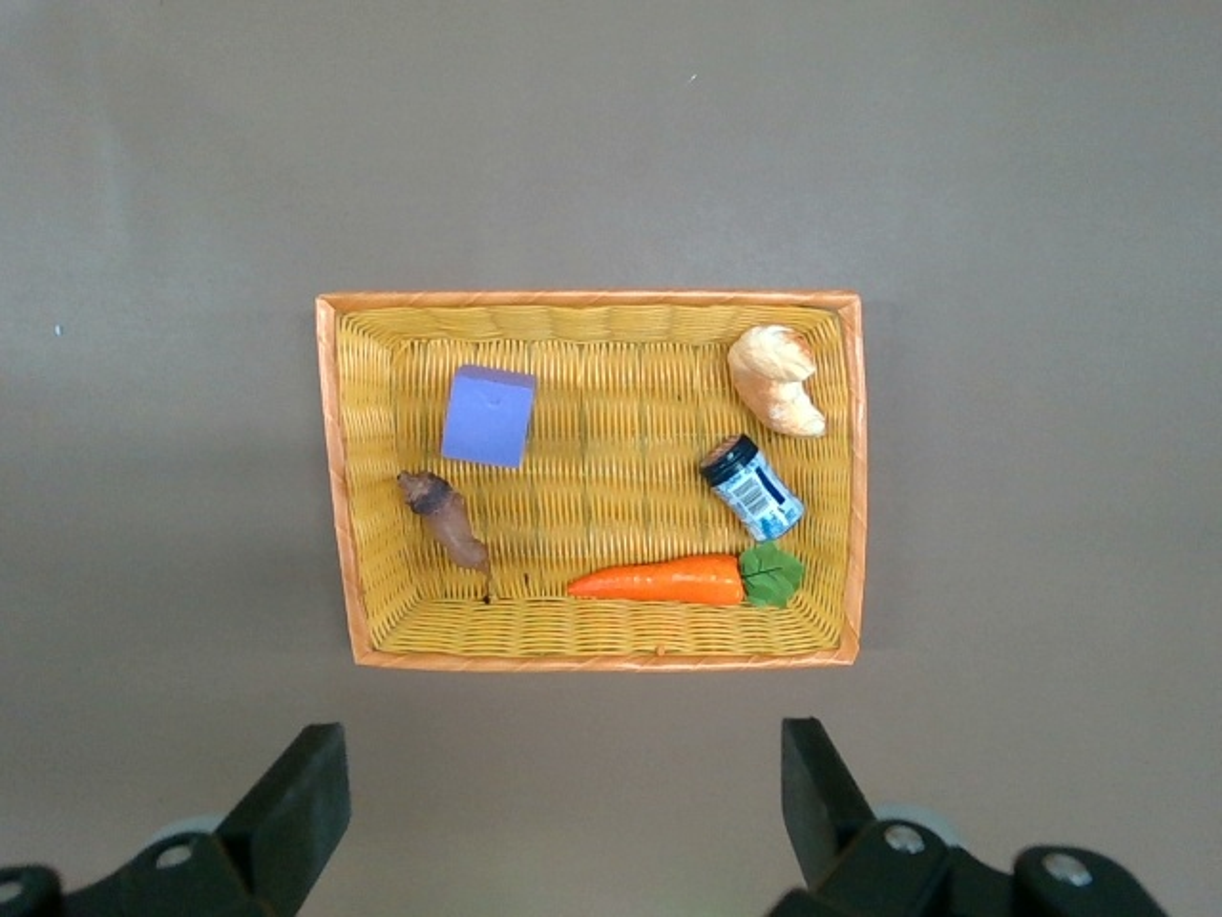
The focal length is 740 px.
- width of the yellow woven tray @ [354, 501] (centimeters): 28
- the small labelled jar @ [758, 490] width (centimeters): 4
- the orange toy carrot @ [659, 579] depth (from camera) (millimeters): 599
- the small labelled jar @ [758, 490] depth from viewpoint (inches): 22
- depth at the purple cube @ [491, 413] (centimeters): 54
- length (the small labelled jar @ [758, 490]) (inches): 3
